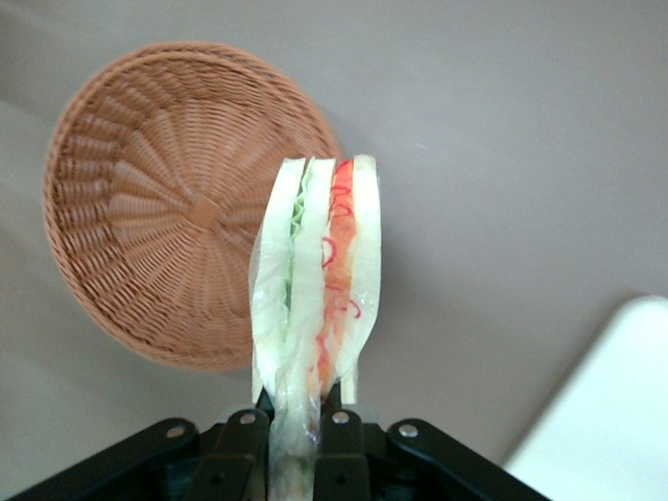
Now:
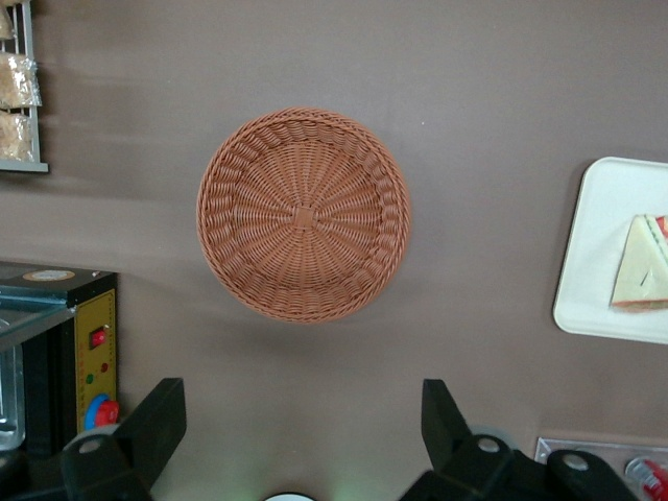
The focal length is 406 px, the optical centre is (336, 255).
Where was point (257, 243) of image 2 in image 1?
[134, 222]
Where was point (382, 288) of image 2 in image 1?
hidden
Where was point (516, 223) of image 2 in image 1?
[498, 339]
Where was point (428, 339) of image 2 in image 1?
hidden
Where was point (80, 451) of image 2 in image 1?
on the gripper
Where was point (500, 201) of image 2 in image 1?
[488, 300]
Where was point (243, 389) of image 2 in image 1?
[62, 400]
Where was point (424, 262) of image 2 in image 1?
hidden
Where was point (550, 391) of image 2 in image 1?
out of view
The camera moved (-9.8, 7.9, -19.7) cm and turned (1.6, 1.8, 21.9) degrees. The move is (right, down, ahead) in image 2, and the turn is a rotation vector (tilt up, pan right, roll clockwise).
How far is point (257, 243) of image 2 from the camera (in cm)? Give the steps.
Same point in image 1: (134, 222)
Lens distortion: small
Corrected for the turn = (134, 222) rotated by (-1.6, -1.8, -21.9) degrees = (122, 314)
Parallax in x = 122 - 257 = -135 px
Pixels from centre = 122 - 336 = -214 px
Depth = (focal length * move right - pixels from centre * move ahead) / parallax = (406 * (-9.8) - (-214) * (-19.7)) / (-135) = (-3978.8 - 4215.8) / (-135) = -8194.6 / (-135) = 60.7 cm
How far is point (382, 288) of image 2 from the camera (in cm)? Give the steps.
Same point in image 1: hidden, so can't triangulate
Estimated depth ~ 56.3 cm
